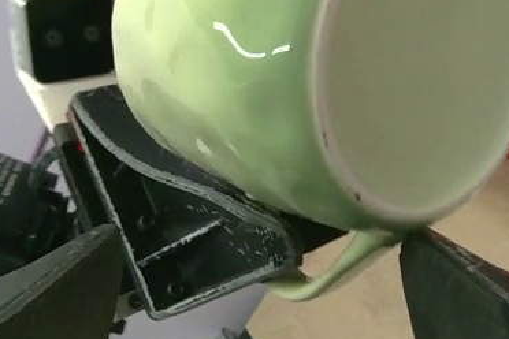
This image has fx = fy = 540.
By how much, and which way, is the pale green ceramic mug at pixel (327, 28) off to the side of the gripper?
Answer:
1.3 cm to the right.
